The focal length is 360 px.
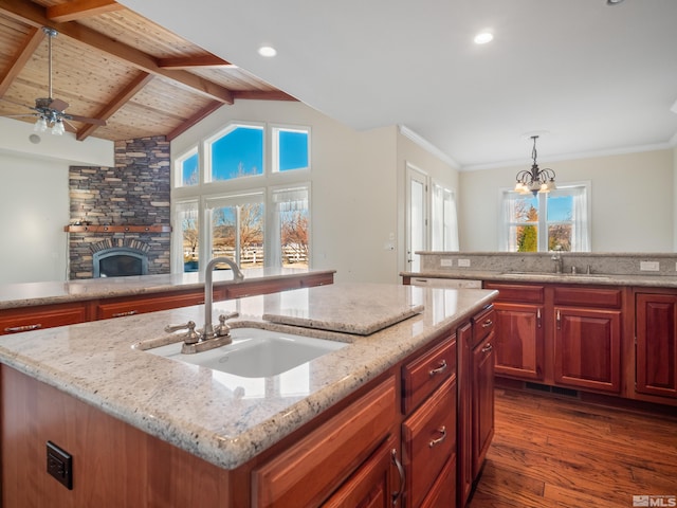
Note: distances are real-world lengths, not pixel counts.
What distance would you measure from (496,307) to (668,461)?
51.4 inches

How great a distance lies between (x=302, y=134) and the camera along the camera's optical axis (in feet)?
18.5

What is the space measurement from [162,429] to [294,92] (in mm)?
3575

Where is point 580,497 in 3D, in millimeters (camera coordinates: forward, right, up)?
(1741, 1155, -1165)

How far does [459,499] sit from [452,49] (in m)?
2.92

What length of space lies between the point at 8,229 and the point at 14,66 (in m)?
3.06

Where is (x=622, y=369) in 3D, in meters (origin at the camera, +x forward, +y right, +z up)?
(2.61, 2.03, -0.83)

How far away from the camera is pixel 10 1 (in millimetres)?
3520

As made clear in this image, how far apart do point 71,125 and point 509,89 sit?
700cm

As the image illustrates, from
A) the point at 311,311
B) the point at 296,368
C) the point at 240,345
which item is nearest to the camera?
the point at 296,368

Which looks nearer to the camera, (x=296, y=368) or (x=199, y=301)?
(x=296, y=368)

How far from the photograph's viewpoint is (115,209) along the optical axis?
7402 mm

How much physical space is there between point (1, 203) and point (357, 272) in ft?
20.4

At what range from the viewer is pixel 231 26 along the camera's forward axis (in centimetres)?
251

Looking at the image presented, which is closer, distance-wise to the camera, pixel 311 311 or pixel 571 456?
pixel 311 311

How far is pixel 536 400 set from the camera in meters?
2.83

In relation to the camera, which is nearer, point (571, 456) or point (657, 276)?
point (571, 456)

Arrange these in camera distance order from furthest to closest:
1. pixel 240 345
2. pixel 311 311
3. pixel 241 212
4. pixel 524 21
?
pixel 241 212 > pixel 524 21 > pixel 311 311 > pixel 240 345

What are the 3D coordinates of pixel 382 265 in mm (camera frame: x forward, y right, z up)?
(4746, 572, -145)

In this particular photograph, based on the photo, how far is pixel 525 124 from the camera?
4.57 metres

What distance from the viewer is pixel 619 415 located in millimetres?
2596

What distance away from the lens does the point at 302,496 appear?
621mm

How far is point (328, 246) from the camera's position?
17.4 feet
